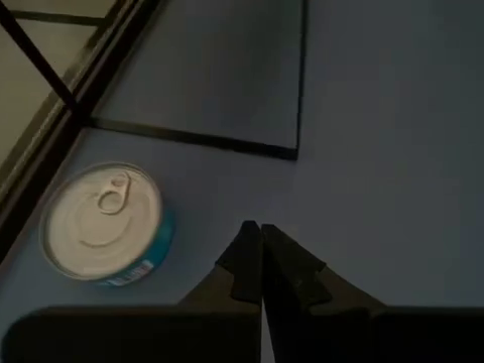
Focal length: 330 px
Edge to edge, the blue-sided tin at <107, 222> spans 8.9 centimeters.
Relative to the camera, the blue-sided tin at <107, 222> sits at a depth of 22.3 centimeters.
